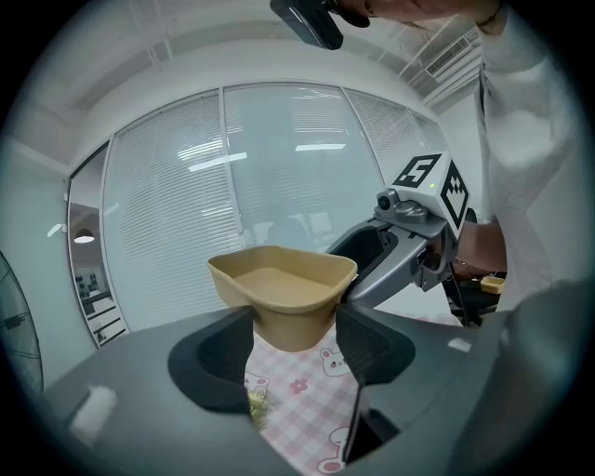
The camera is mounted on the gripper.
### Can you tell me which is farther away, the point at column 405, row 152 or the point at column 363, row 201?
The point at column 405, row 152 is further.

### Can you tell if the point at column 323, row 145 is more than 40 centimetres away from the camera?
yes

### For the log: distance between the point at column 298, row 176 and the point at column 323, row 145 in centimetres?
Just about 32.5 centimetres.

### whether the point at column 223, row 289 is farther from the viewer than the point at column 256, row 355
no

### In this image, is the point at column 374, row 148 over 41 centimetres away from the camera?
yes

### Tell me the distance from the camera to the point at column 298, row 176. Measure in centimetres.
The point at column 298, row 176 sits about 82.6 centimetres away.

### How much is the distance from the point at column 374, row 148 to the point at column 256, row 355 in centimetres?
Around 147.4 centimetres.

